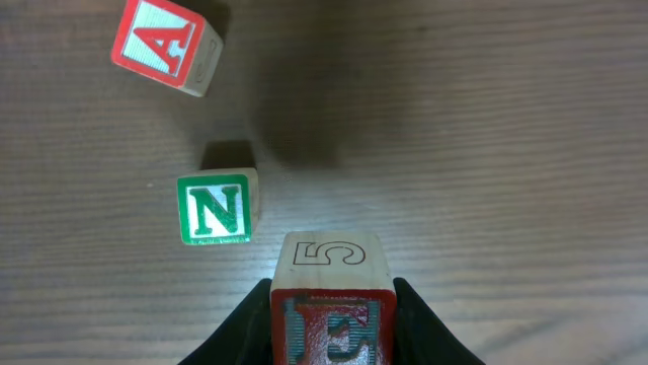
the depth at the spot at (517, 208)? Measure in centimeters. 17.9
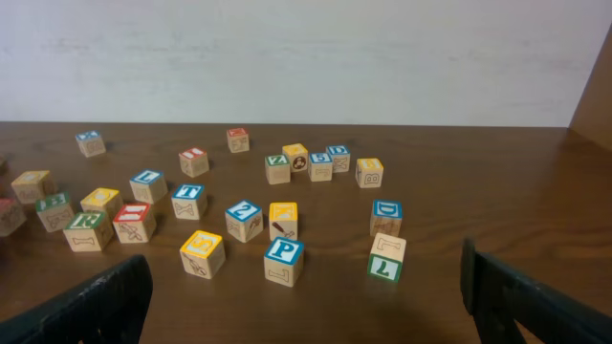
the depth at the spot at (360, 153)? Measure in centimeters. 52.8
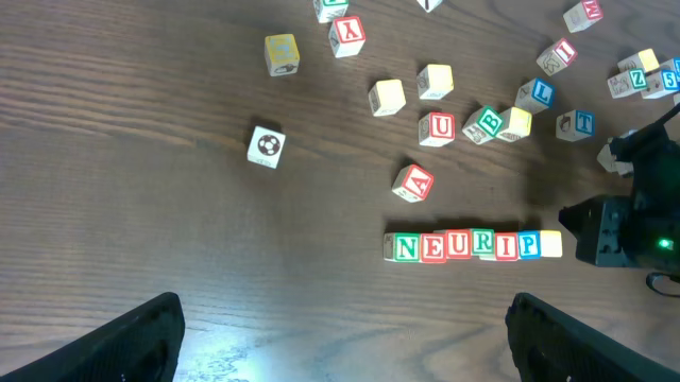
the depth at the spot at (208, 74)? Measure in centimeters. 36.5
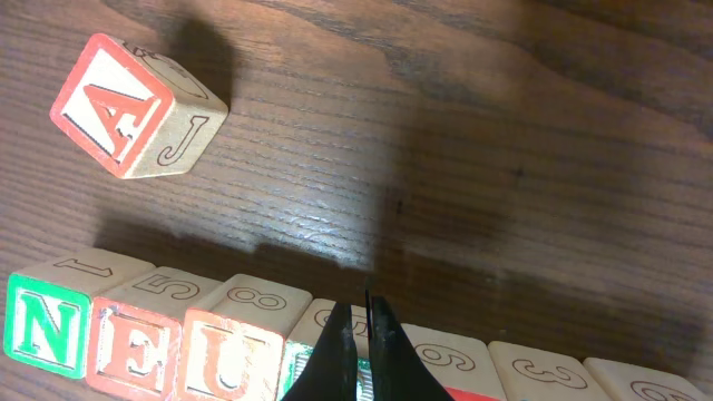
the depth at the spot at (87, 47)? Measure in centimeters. 9.8
